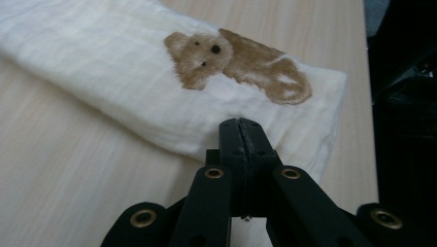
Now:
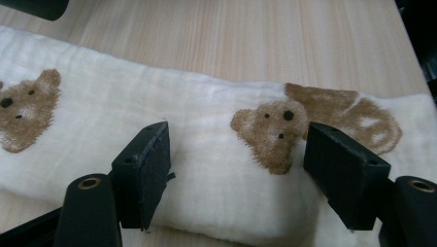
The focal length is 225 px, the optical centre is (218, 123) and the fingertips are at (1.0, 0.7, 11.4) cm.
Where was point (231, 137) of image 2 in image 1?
[161, 49]
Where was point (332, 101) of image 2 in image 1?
[258, 49]
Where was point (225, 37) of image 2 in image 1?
out of view
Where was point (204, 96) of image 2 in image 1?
[151, 10]
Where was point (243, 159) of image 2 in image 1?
[166, 68]
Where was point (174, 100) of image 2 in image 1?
[126, 5]
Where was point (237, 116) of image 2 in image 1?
[172, 36]
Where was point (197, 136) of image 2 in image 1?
[134, 38]
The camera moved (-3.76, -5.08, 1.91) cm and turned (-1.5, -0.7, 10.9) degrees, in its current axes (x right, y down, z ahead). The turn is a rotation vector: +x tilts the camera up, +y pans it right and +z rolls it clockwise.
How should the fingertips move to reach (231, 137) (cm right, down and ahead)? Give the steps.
Same point in image 1: (161, 49)
Lens distortion: small
Without the rotation = (161, 49) rotated by (1.5, 0.7, -10.9) degrees = (150, 55)
Shift in y = 55 - 137 = -82 px
Pixels from centre = 55 - 123 = -68 px
Depth = (focal length * move down - pixels from centre * move ahead) / shift = (225 * (-5.08) - (-68) * 1.91) / (-82) = (-1143 - (-129.88)) / (-82) = -1013.12 / (-82) = 12.4 cm
Right of the camera = (x - centre x) * depth / focal length = (231 - 218) * 12.4 / 225 = 0.7 cm
Down from the camera = (y - centre y) * depth / focal length = (137 - 123) * 12.4 / 225 = 0.8 cm
Offset = (right, down, depth) - fingertips = (0.7, 0.8, 12.4) - (1.0, 0.7, 11.4) = (-0.3, 0.1, 1.0) cm
Between the fingers? maybe
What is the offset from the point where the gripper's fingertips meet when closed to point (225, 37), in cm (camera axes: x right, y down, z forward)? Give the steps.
Same point in image 1: out of view, so can't triangulate
Depth ~ 14.7 cm
Right of the camera = (x - centre x) * depth / focal length = (225 - 218) * 14.7 / 225 = 0.5 cm
Down from the camera = (y - centre y) * depth / focal length = (37 - 123) * 14.7 / 225 = -5.6 cm
Offset = (right, down, depth) - fingertips = (0.5, -5.6, 14.7) - (1.0, 0.7, 11.4) = (-0.5, -6.3, 3.3) cm
Between the fingers? no
